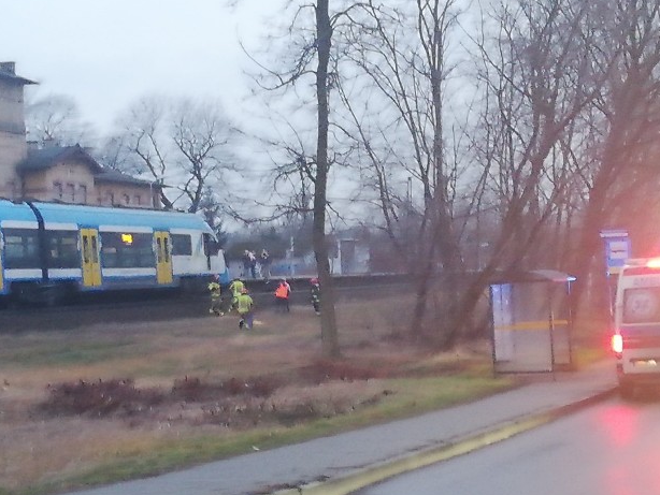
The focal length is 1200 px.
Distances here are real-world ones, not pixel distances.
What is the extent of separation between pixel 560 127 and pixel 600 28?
398 centimetres

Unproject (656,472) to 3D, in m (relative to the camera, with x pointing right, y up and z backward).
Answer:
(3.47, -2.40, -12.91)

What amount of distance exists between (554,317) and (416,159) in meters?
8.75

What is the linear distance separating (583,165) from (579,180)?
0.85 m

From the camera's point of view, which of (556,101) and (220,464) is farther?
(556,101)

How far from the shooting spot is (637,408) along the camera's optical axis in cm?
2001

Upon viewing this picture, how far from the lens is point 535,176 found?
98.0ft

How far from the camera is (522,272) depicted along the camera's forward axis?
2607 cm

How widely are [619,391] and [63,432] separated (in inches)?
386

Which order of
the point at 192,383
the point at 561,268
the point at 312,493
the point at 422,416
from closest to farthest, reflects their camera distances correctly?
the point at 312,493 < the point at 422,416 < the point at 192,383 < the point at 561,268

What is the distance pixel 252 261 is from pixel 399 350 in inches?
1765

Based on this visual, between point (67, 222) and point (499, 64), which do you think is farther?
point (67, 222)

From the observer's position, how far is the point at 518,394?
21.9 m

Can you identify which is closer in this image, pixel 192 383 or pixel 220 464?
pixel 220 464

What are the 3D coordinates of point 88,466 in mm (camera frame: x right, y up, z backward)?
(-2831, -2574, -13983)

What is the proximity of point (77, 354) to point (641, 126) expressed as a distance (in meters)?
15.6

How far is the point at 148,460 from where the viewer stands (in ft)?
46.5

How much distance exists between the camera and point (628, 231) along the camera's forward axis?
38865mm

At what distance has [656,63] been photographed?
31.9 m

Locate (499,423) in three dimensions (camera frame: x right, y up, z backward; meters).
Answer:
(2.40, -2.51, -17.17)

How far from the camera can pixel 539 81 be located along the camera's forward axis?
1191 inches

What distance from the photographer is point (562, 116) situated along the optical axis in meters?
30.3

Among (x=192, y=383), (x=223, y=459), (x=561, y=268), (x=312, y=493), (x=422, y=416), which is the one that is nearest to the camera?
(x=312, y=493)
